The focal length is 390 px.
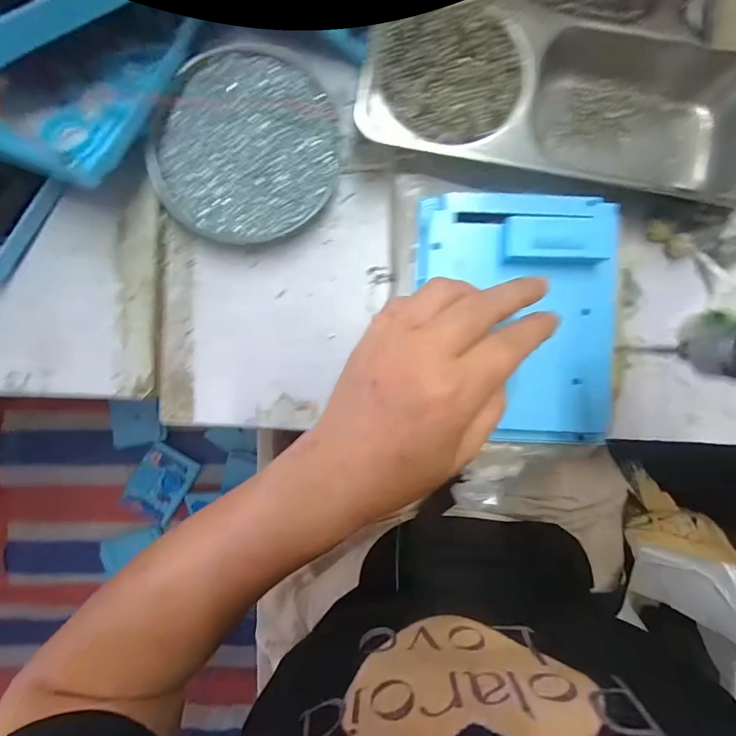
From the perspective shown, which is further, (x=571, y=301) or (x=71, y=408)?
(x=71, y=408)

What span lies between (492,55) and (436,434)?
0.264 meters

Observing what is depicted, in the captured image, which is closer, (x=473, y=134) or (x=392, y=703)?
(x=392, y=703)

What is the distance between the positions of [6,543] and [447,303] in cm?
131.6

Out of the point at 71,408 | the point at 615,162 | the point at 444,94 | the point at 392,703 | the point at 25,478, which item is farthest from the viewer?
the point at 71,408

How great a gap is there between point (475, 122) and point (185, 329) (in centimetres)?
25.9

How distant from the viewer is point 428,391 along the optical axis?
0.542 ft

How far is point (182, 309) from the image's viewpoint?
30.5 cm

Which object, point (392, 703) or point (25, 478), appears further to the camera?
point (25, 478)

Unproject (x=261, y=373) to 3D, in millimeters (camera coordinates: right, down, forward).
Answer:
(-84, 4, 307)

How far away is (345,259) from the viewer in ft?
1.001

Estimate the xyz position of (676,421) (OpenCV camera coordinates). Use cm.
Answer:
(24.3, 4.3, 30.7)

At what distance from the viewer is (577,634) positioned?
11.99 inches

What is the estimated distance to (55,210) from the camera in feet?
0.959

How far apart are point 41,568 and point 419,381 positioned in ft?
4.502

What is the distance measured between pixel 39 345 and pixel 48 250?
74 mm

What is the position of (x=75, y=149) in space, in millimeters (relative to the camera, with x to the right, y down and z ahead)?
(-183, -137, 243)

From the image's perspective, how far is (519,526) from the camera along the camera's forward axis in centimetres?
36.0

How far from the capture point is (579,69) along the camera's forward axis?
1.083ft

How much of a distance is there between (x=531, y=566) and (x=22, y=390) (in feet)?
1.441

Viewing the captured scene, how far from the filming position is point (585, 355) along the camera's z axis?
0.249 m

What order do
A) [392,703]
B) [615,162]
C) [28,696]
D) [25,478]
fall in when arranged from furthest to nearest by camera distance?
[25,478] > [615,162] > [28,696] > [392,703]

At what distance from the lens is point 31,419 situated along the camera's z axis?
1.016 metres
